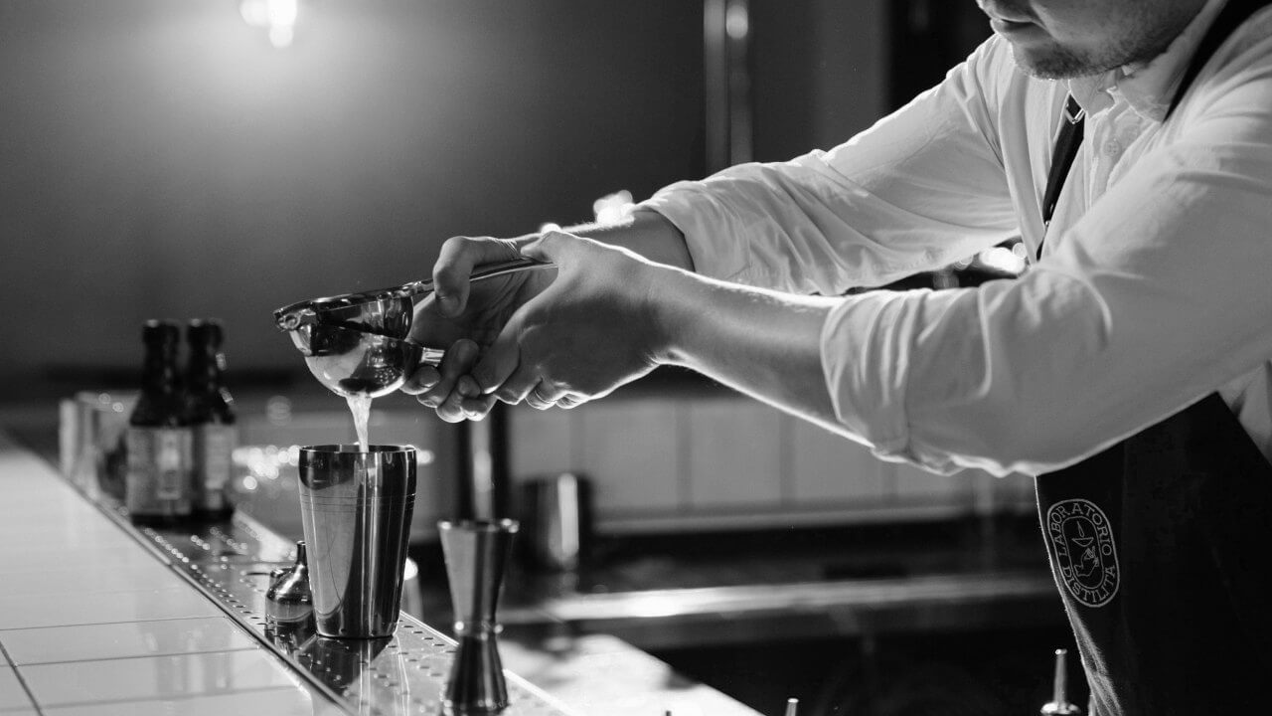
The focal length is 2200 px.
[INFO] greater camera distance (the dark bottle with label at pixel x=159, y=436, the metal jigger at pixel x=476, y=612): the dark bottle with label
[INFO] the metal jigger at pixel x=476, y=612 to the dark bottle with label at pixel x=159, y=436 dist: 97 cm
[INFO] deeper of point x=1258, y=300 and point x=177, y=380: point x=177, y=380
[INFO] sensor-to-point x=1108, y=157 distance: 170 cm
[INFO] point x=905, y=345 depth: 134 cm
